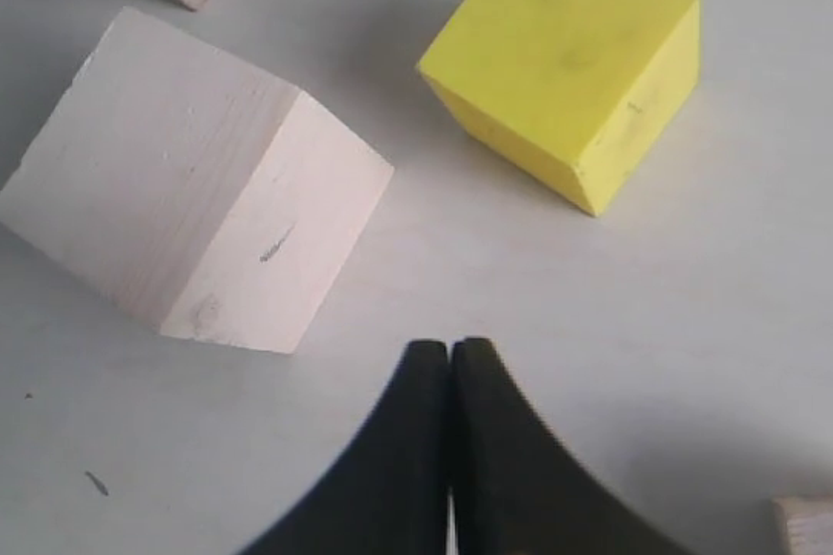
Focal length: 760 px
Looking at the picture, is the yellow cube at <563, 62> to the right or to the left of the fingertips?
right
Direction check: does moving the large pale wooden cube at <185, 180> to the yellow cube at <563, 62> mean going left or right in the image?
right
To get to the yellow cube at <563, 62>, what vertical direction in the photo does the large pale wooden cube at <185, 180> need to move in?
up
